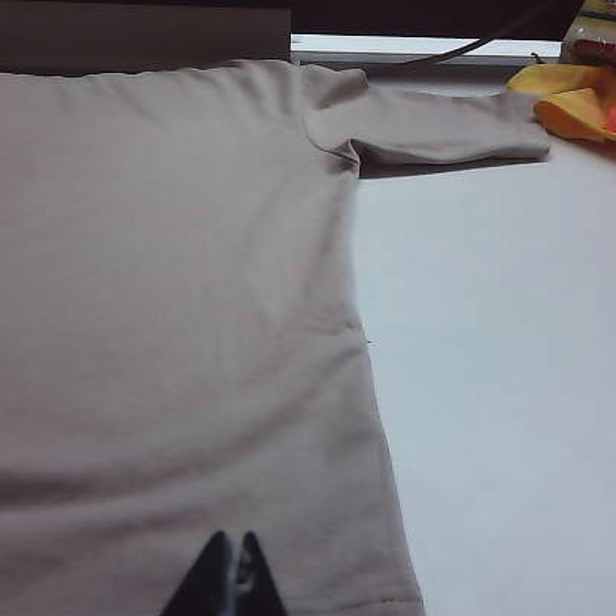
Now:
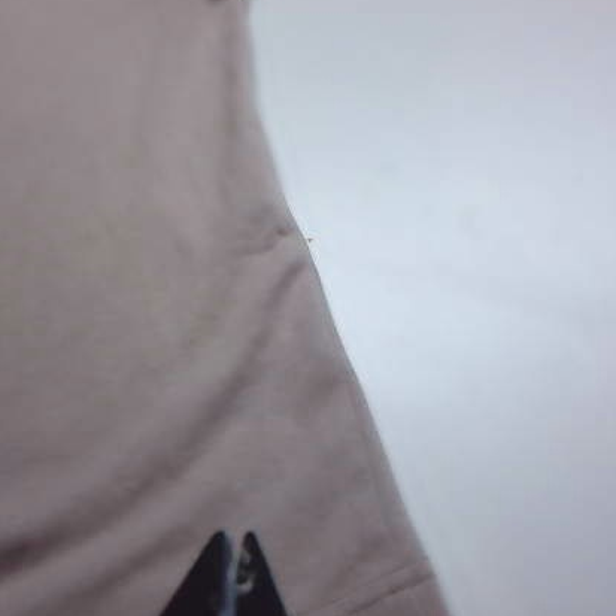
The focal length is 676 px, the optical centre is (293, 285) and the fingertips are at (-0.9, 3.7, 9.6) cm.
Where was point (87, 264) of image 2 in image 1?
[175, 308]
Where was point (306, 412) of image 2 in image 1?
[335, 453]
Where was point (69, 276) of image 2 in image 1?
[158, 312]
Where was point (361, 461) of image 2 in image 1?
[376, 498]
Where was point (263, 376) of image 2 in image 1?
[304, 419]
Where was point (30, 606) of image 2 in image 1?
[44, 530]
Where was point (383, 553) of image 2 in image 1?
[380, 569]
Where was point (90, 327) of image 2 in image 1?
[163, 350]
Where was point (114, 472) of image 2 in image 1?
[153, 452]
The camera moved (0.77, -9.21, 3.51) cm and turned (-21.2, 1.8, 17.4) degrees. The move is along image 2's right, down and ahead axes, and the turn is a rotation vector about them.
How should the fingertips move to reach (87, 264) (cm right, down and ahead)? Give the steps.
In image 1: (175, 308)
Lens distortion: small
Corrected for the turn = (175, 308) rotated by (21.2, -1.8, -17.4) degrees = (120, 93)
Shift in y = 93 - 264 = -171 px
Pixels from centre = 93 - 285 = -192 px
Depth = (focal length · move down - pixels from centre · move ahead) / shift = (676 · (-9.21) - (-192) · 3.51) / (-171) = (-6225.96 - (-673.92)) / (-171) = -5552.04 / (-171) = 32.5 cm
Right of the camera = (x - centre x) · depth / focal length = (87 - 293) · 32.5 / 676 = -9.9 cm
Down from the camera = (y - centre y) · depth / focal length = (264 - 285) · 32.5 / 676 = -1.0 cm
From the fingertips = (right, down, depth) - fingertips = (-9.9, -1.0, 32.5) - (-0.9, 3.7, 9.6) = (-9.0, -4.7, 22.9) cm
Is that point where the fingertips would close? no
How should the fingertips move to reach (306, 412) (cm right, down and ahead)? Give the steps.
In image 1: (335, 453)
Lens distortion: small
Corrected for the turn = (335, 453) rotated by (21.2, -1.8, -17.4) degrees = (323, 186)
Shift in y = 186 - 412 = -226 px
Pixels from centre = 186 - 285 = -99 px
Depth = (focal length · move down - pixels from centre · move ahead) / shift = (676 · (-9.21) - (-99) · 3.51) / (-226) = (-6225.96 - (-347.49)) / (-226) = -5878.47 / (-226) = 26.0 cm
Right of the camera = (x - centre x) · depth / focal length = (306 - 293) · 26.0 / 676 = 0.5 cm
Down from the camera = (y - centre y) · depth / focal length = (412 - 285) · 26.0 / 676 = 4.9 cm
From the fingertips = (right, down, depth) - fingertips = (0.5, 4.9, 26.0) - (-0.9, 3.7, 9.6) = (1.4, 1.2, 16.4) cm
Is that point where the fingertips would close? no
